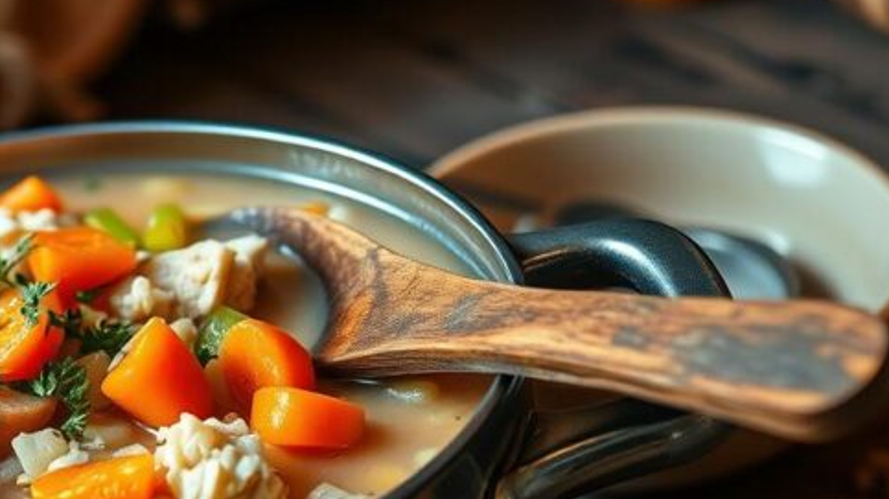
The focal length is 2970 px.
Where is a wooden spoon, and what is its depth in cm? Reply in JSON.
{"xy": [589, 332], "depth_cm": 64.8}
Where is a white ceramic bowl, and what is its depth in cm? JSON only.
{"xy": [713, 194], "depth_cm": 96.3}
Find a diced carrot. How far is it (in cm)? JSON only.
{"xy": [94, 494], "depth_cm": 70.4}
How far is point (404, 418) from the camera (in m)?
0.73
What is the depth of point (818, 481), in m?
0.89
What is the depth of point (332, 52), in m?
1.23
